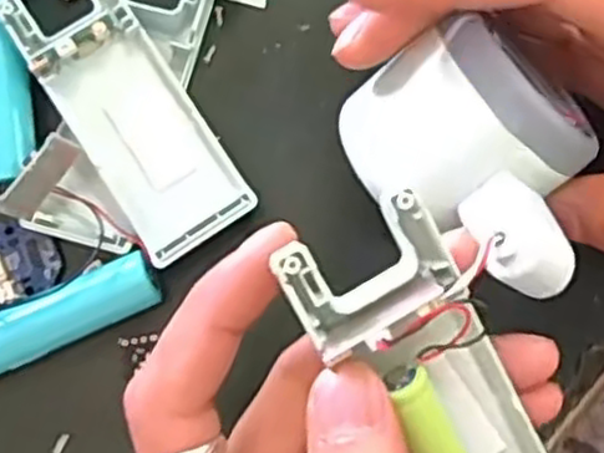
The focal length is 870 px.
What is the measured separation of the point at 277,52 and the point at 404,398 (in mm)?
144

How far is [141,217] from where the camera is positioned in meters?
0.289

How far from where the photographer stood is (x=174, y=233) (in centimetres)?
28.8

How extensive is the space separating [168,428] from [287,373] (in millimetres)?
34

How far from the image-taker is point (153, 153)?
0.293 metres

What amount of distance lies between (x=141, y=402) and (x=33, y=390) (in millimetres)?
99

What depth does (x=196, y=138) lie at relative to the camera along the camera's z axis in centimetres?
29.5

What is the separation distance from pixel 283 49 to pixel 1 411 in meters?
0.155

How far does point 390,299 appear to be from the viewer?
0.209 metres

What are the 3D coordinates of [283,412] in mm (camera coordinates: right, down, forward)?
(-5, 46, 228)

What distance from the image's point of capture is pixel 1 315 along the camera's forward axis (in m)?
0.285

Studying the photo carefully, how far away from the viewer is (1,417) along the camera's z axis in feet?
0.977

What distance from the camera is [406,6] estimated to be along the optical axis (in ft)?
0.721

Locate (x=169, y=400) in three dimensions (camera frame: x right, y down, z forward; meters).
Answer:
(-0.031, 0.040, 0.209)

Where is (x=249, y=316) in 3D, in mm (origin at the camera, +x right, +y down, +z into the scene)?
(-13, 21, 212)

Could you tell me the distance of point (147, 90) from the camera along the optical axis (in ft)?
0.968

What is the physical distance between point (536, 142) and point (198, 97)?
0.129 metres

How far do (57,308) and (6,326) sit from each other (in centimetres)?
1.7
